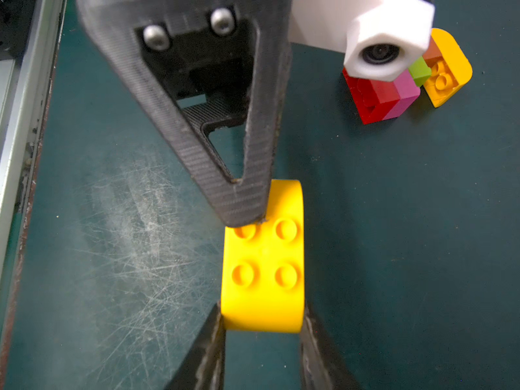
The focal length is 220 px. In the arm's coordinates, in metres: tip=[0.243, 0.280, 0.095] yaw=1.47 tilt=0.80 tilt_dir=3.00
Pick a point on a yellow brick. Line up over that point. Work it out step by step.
Yellow brick: pixel (264, 263)
Spot straight below the gripper: (256, 317)
Error right in the image ≈ 0.003 m
Error up in the image ≈ 0.020 m
Image right, in the arm's axes = (cos(yaw), sin(yaw)) = (cos(1.47), sin(1.47)) = (0.101, 0.995)
Image up, in the arm's axes = (-sin(yaw), cos(yaw)) = (-0.995, 0.101)
Move = error right × image right + error up × image up = 0.003 × (0.101, 0.995) + 0.020 × (-0.995, 0.101) = (-0.020, 0.005) m
Target = tip + move = (0.243, 0.280) + (-0.020, 0.005) = (0.223, 0.285) m
Length of the move = √((-0.020)² + 0.005²) = 0.021 m
Already lined up (within 0.02 m)? 0.021 ≥ 0.02, so no
